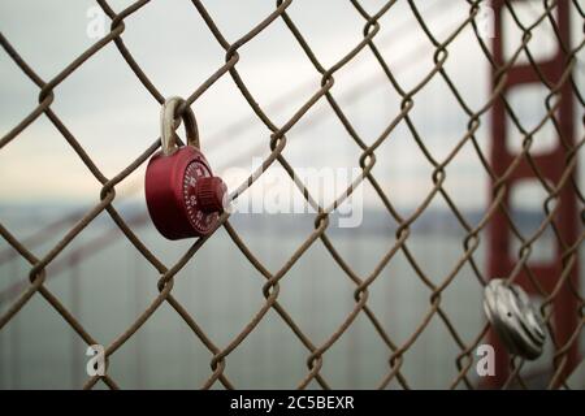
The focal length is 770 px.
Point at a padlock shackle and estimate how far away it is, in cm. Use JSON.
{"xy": [174, 124], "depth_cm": 41.5}
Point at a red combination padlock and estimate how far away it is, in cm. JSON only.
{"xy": [182, 181], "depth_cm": 39.9}
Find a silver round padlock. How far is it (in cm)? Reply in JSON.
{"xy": [514, 319], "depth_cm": 62.4}
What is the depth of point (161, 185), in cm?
39.7
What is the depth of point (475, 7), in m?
0.586
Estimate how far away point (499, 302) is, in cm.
63.3
